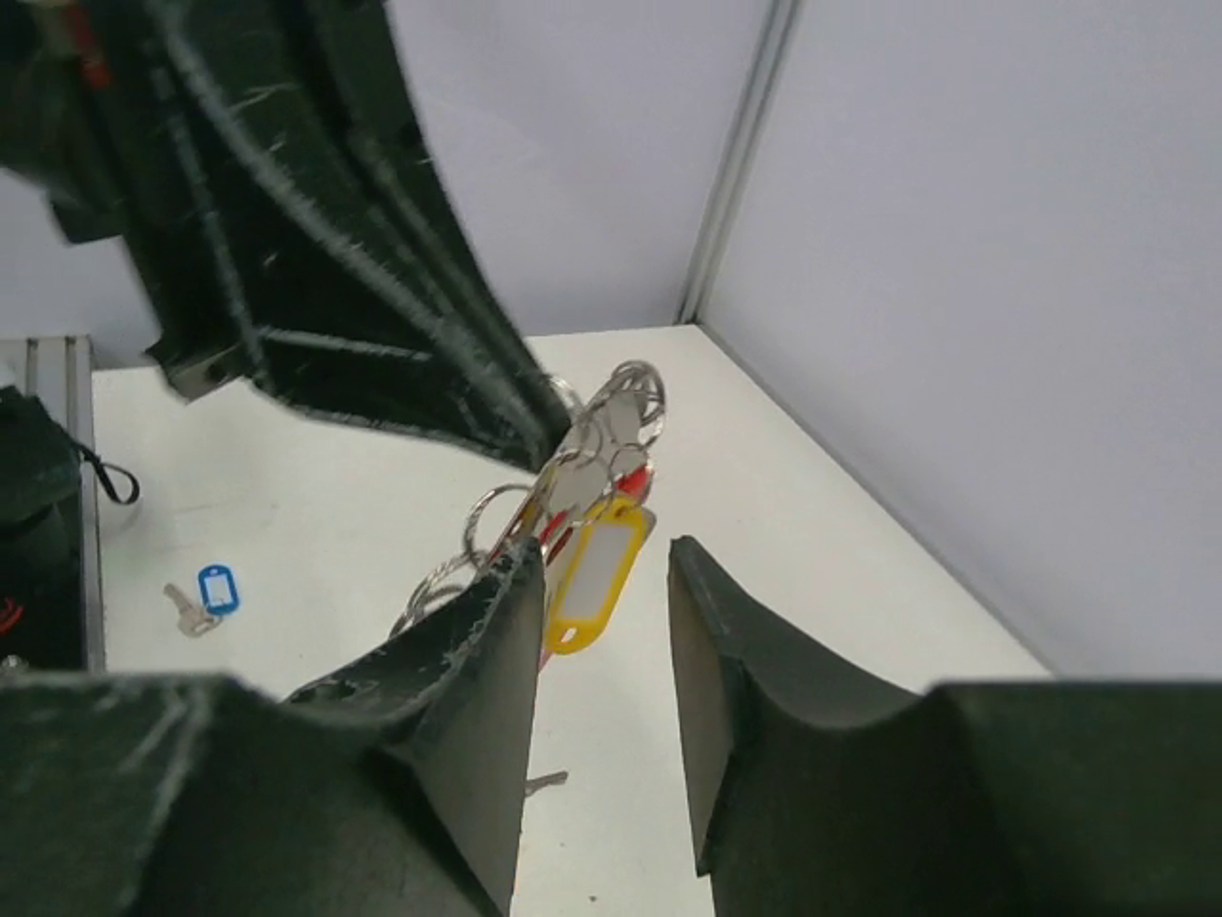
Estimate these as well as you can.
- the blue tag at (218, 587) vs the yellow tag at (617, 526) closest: The yellow tag.
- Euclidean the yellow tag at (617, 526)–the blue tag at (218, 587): 46.0 cm.
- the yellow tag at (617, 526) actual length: 4.4 cm.
